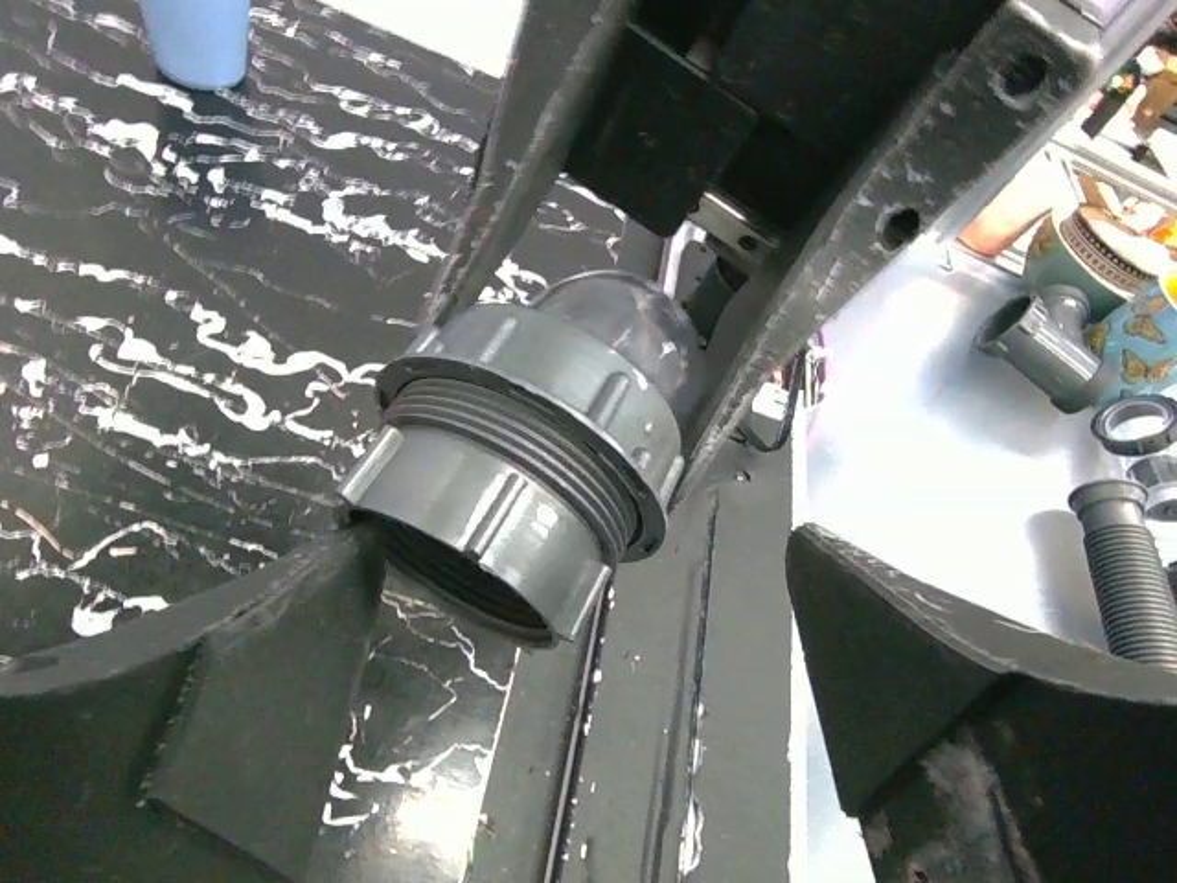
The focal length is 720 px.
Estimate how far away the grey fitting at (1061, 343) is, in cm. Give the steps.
True span ≈ 11.8 cm
Edge pixels: (1008, 303), (1114, 383)
Span in pixels = sqrt((1114 - 1008)^2 + (383 - 303)^2) = 133 px
Depth = focal length * true span / span in pixels = 720 * 11.8 / 133 = 63.9 cm
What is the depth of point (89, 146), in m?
0.467
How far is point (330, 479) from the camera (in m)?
0.397
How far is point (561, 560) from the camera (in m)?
0.126
